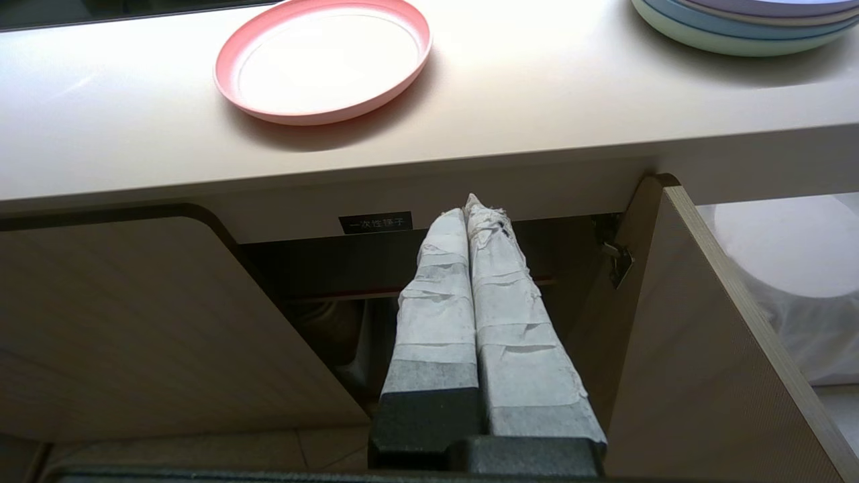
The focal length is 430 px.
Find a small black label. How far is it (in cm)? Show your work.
Position in the image: (374, 222)
Opposite edges: (341, 226), (411, 220)
Span in pixels = sqrt((411 - 341)^2 + (226 - 220)^2) = 70 px
Actual span ≈ 6.6 cm
Distance from the camera = focal length * actual span / span in pixels = 430 * 6.6 / 70 = 40.5 cm
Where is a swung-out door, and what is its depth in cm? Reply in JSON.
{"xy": [678, 335], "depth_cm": 36.7}
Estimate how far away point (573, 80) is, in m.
0.369
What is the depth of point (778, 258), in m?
0.715
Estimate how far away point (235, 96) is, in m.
0.364
